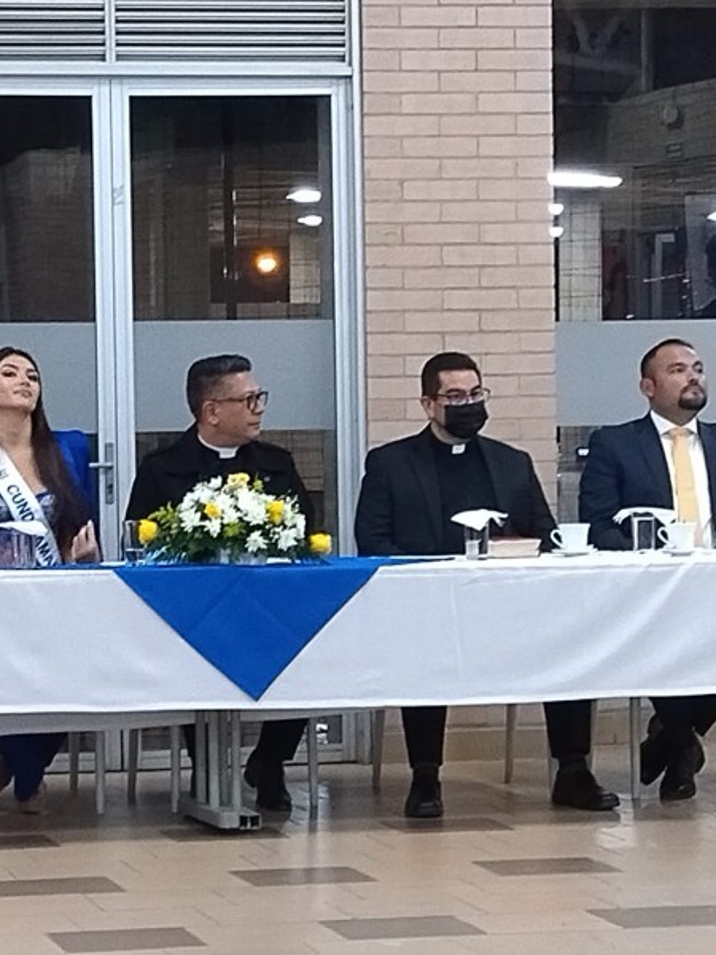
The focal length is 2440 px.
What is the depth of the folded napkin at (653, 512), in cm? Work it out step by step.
Edges: (613, 516), (676, 516)
Physical size ≈ 20.3 cm
Size in the image = 676 - 613 = 63 px
Distance from the camera = focal length × physical size / size in the image = 2440 × 20.3 / 63 = 786.2 cm
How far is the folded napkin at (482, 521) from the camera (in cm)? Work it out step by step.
Edges: (452, 521), (507, 515)
Physical size ≈ 17.2 cm
Size in the image = √((507 - 452)² + (521 - 515)²) = 55 px
Distance from the camera = focal length × physical size / size in the image = 2440 × 17.2 / 55 = 763.1 cm
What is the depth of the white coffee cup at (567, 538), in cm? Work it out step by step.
Edges: (550, 538), (588, 538)
Physical size ≈ 11.6 cm
Size in the image = 588 - 550 = 38 px
Distance from the camera = focal length × physical size / size in the image = 2440 × 11.6 / 38 = 744.8 cm
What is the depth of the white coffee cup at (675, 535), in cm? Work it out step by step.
Edges: (659, 537), (695, 537)
Physical size ≈ 11.0 cm
Size in the image = 695 - 659 = 36 px
Distance from the camera = focal length × physical size / size in the image = 2440 × 11.0 / 36 = 745.6 cm
